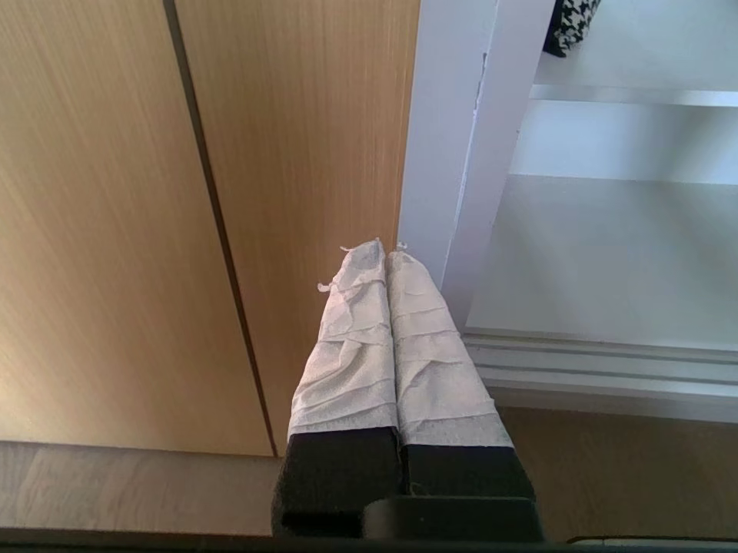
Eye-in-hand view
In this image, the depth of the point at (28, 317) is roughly 53.2 cm.
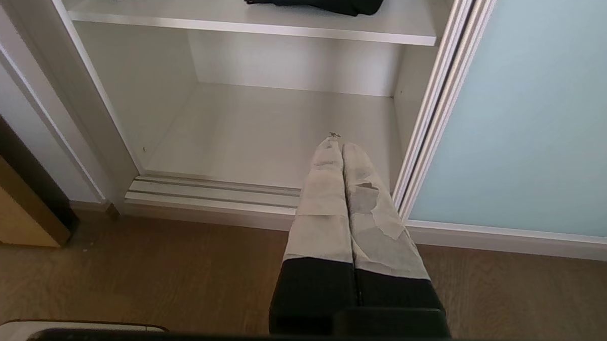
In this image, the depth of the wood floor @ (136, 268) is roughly 82.1 cm.
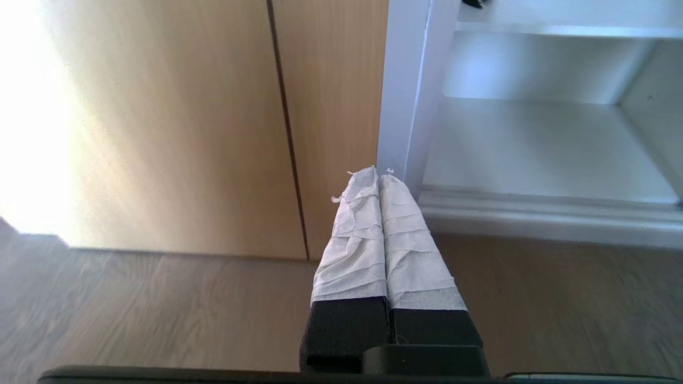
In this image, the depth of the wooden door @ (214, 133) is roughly 61.4 cm.
